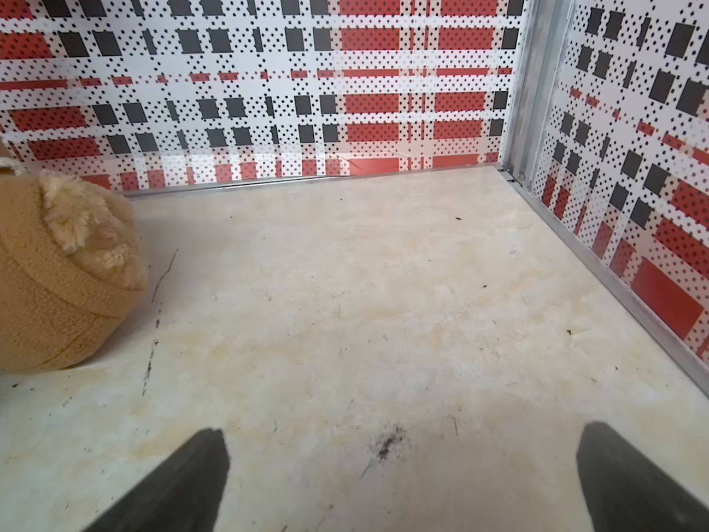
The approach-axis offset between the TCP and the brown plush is 10.2 cm.
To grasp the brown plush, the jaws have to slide left.
